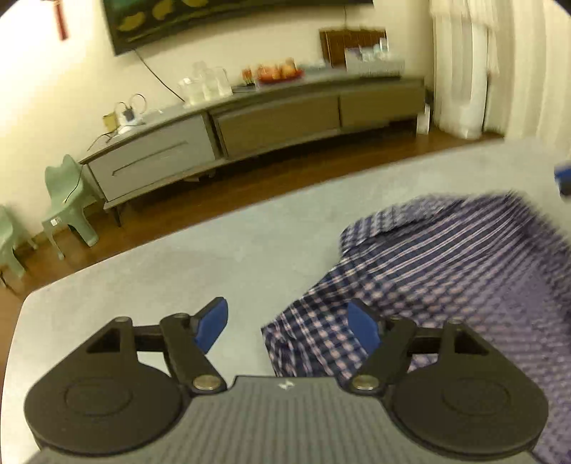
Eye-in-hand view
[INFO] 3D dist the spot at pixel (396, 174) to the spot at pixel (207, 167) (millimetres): 971
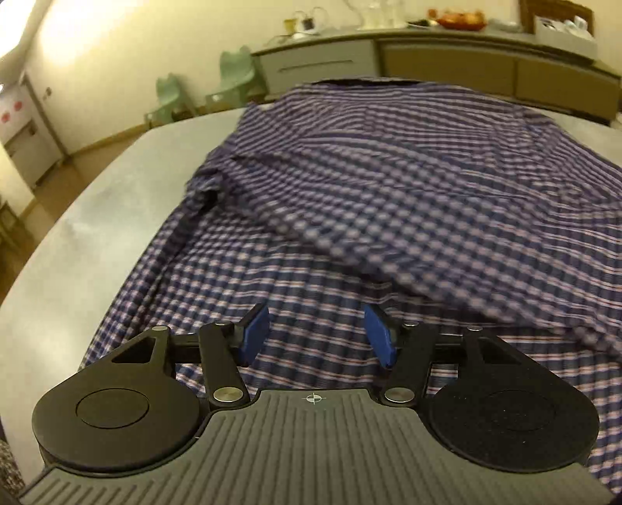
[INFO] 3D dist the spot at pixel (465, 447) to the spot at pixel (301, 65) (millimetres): 1450
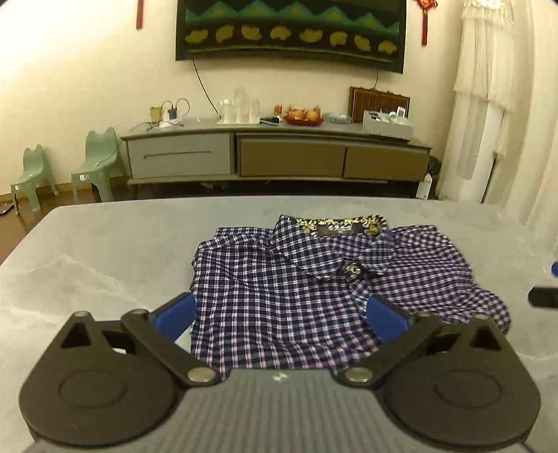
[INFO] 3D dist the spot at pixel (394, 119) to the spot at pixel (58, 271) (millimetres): 1558
